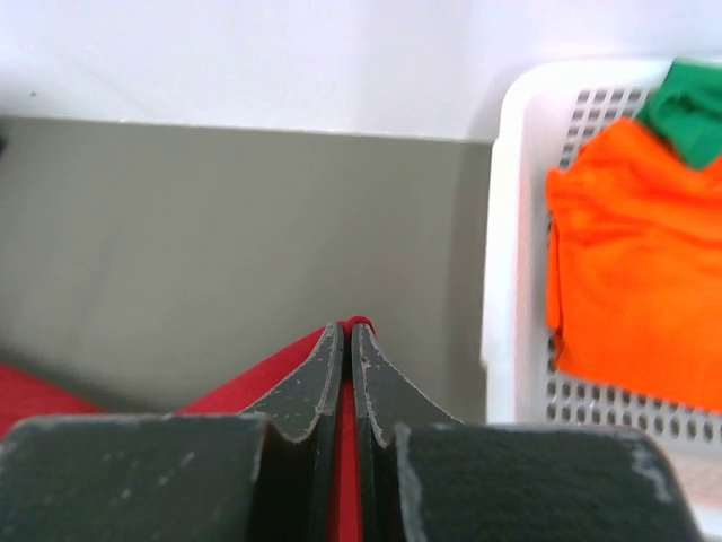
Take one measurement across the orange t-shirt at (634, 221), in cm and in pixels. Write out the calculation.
Physical span ≈ 17.2 cm
Opposite edges: (634, 121), (634, 391)
Apparent span = 391 - 121 = 270 px
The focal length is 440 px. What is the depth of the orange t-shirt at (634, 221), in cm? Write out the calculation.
Distance from the camera = focal length * physical span / apparent span = 440 * 17.2 / 270 = 28.0 cm
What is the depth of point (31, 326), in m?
0.408
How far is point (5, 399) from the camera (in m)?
0.360
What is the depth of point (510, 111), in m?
0.288
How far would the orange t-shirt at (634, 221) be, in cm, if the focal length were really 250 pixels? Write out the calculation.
Distance from the camera = focal length * physical span / apparent span = 250 * 17.2 / 270 = 15.9 cm
